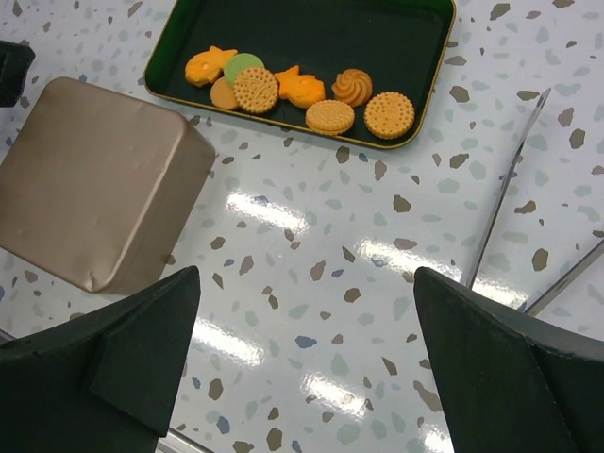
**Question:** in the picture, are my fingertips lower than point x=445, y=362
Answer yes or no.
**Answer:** No.

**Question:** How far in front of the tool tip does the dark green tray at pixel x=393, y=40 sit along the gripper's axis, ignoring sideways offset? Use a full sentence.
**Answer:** The forward offset of the dark green tray at pixel x=393, y=40 from the gripper's fingertips along the gripper's axis is 33 centimeters.

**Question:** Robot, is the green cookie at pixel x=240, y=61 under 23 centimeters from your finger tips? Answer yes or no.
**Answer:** no

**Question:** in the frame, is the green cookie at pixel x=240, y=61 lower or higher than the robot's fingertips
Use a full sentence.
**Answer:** In the frame, the green cookie at pixel x=240, y=61 appears higher than the robot's fingertips.

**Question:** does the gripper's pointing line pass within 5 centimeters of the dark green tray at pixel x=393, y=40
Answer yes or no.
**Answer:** no

